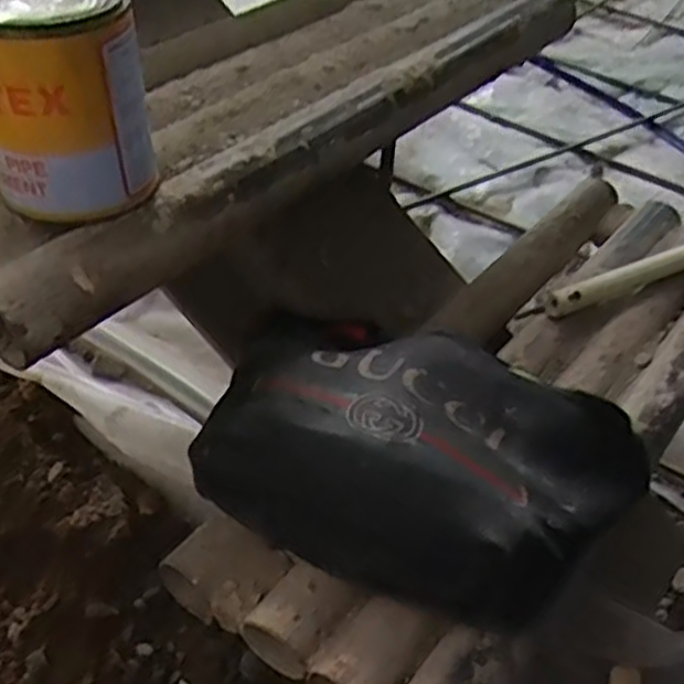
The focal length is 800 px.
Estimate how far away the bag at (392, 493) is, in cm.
48.5
